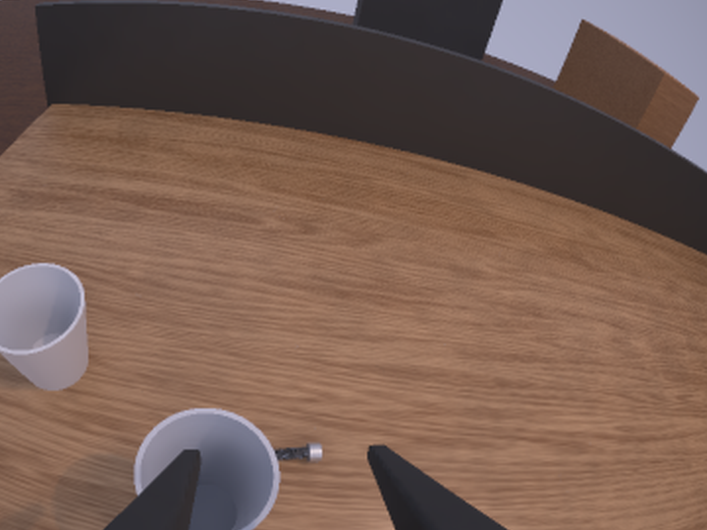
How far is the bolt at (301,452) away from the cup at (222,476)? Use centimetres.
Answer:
6.7 centimeters
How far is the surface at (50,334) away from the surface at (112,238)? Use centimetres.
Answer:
13.7 centimeters
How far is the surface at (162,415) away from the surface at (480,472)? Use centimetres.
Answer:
27.7 centimeters
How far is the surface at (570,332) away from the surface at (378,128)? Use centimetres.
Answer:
41.3 centimeters
